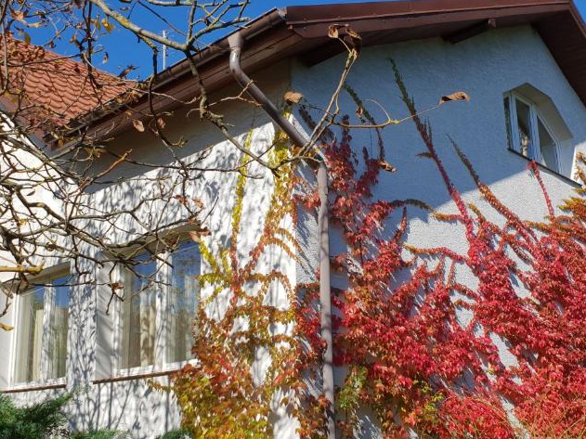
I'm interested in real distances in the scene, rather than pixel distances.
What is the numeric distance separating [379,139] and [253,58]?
1680 mm

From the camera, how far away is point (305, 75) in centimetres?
737

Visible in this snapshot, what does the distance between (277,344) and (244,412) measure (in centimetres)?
65

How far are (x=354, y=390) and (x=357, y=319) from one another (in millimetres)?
615

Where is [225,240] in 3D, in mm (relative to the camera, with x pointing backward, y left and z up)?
(-7533, 649, -204)

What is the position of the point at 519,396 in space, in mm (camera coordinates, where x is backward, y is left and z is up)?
(-8485, -2415, -1892)

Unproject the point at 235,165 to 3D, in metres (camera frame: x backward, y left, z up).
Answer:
(-7.55, 0.55, 0.52)

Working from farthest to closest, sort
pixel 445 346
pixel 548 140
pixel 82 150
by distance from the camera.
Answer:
pixel 548 140 → pixel 82 150 → pixel 445 346

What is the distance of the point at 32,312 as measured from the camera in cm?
1031

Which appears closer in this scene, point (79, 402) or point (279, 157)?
point (279, 157)

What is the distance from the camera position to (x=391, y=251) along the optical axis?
24.6ft

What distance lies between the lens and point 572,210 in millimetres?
11134

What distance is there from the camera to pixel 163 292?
833 cm

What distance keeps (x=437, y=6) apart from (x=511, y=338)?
371cm

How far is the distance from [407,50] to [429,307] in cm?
293

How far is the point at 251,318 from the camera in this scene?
6906mm

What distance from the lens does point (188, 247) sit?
325 inches

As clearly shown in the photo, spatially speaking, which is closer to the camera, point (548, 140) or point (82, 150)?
point (82, 150)

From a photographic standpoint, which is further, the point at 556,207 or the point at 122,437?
the point at 556,207

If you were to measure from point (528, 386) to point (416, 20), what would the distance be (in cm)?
409

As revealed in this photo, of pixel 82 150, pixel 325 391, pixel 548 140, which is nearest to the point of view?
pixel 325 391

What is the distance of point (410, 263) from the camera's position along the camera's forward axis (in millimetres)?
7817

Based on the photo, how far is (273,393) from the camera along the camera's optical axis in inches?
259
